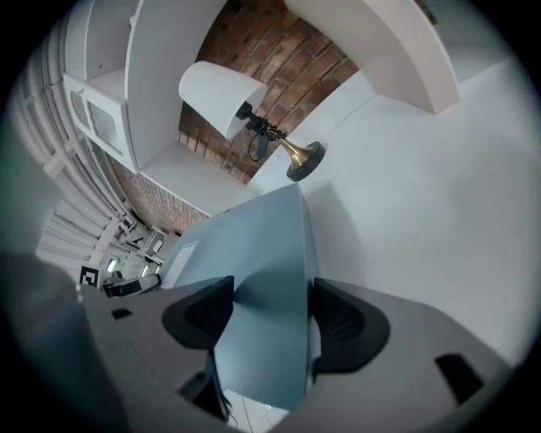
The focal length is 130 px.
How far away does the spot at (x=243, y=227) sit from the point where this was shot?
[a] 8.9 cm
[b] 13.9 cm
[b] 13.9 cm

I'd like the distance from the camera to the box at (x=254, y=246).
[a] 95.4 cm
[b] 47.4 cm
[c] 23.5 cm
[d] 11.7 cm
[d] 11.7 cm

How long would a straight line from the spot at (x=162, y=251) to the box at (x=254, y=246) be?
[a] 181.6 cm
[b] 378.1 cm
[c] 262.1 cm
[c] 262.1 cm

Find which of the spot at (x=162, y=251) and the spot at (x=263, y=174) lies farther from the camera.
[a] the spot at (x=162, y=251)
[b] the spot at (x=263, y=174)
[a] the spot at (x=162, y=251)

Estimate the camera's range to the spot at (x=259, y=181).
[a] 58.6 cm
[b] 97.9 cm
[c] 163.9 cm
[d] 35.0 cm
[a] 58.6 cm

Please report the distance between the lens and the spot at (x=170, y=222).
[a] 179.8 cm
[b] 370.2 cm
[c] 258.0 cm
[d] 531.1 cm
[a] 179.8 cm

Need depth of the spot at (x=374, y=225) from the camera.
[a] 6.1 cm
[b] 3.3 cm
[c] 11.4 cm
[c] 11.4 cm

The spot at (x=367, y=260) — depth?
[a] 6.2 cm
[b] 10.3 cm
[b] 10.3 cm

